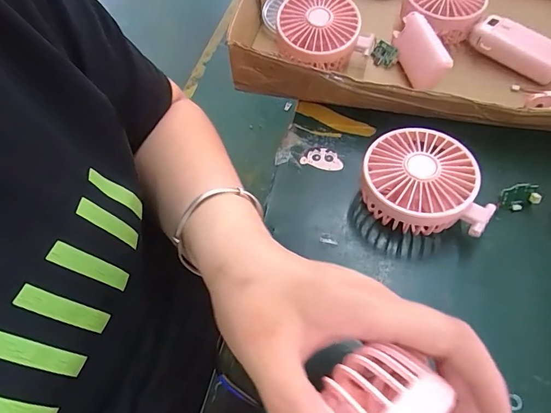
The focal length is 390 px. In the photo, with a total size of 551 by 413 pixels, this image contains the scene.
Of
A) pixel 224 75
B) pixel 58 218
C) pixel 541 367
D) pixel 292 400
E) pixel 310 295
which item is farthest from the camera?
pixel 224 75

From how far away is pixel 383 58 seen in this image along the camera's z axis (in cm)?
43.1

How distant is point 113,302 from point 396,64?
37.0cm

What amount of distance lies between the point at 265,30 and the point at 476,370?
42.8cm

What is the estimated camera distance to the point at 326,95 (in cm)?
39.0

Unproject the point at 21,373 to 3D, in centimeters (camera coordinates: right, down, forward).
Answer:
(-12.4, 8.1, 19.0)

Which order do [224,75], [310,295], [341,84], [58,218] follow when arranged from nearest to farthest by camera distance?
1. [310,295]
2. [58,218]
3. [341,84]
4. [224,75]

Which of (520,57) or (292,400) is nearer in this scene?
(292,400)

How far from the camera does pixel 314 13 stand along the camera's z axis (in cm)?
41.4

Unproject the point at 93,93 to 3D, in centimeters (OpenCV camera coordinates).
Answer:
(-10.4, -6.5, 22.3)

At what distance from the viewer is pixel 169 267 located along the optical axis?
281 millimetres

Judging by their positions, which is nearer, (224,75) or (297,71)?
(297,71)

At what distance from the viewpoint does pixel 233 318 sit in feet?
0.601

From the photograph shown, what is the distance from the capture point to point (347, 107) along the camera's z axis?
1.323 feet

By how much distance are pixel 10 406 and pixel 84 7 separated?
0.766 feet

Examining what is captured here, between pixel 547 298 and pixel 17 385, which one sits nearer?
pixel 17 385

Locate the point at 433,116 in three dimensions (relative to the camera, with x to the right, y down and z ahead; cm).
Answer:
(15.3, -8.8, 37.8)

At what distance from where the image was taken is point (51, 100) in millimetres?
207

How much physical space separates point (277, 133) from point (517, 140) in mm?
1140

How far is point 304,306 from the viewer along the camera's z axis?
0.581ft

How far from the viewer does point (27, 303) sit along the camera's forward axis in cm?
19.5

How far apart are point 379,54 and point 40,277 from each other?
0.390 metres

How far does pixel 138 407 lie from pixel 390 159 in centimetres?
26.5
